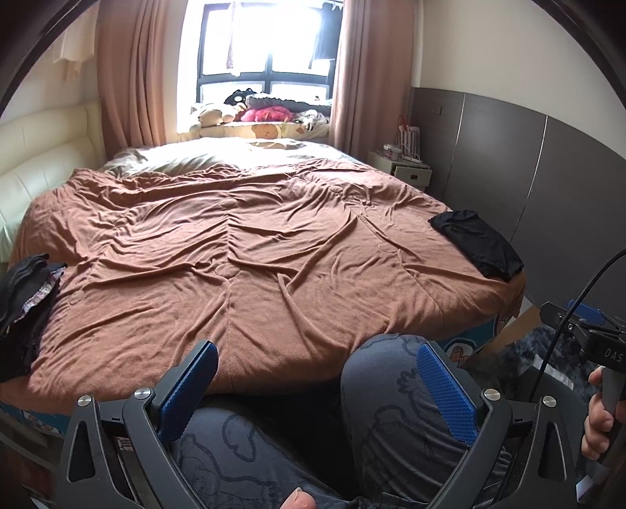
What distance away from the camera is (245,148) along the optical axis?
1.29 m

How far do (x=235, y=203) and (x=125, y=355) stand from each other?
1.907 ft

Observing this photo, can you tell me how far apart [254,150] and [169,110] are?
808 mm

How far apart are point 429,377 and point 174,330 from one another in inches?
14.05

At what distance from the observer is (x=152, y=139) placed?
49.03 inches

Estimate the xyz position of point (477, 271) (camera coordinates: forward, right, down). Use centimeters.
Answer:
(46.4, 37.6, 0.1)

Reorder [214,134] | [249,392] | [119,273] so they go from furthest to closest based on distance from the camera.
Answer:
[214,134]
[119,273]
[249,392]

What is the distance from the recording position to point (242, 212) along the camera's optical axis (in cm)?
70.1

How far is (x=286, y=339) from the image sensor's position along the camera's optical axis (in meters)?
0.34

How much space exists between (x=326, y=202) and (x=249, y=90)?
6.514ft

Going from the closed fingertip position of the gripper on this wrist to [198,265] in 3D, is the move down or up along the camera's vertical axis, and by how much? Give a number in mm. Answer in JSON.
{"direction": "up", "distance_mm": 46}

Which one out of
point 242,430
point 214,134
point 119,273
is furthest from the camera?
point 214,134

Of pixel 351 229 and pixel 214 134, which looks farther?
pixel 214 134

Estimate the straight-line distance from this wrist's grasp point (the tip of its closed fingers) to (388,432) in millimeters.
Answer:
173

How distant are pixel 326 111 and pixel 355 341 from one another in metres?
2.05

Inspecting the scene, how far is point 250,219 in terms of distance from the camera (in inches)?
26.18

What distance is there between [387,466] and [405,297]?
293 mm

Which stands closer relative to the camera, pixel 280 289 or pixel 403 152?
pixel 280 289

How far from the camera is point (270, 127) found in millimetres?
1590

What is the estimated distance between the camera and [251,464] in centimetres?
20.4

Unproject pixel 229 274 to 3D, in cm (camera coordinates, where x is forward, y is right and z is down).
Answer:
(44.7, -16.4, 0.7)

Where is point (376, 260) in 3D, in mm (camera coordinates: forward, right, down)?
(520, 136, -22)

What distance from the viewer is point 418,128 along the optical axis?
65.54 inches

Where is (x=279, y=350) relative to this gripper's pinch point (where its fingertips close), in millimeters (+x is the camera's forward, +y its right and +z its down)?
(188, -48, 74)

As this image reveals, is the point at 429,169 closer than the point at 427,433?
No

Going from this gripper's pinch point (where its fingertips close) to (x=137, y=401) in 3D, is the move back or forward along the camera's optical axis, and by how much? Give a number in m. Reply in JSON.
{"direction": "back", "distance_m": 0.071}

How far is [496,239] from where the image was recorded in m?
0.53
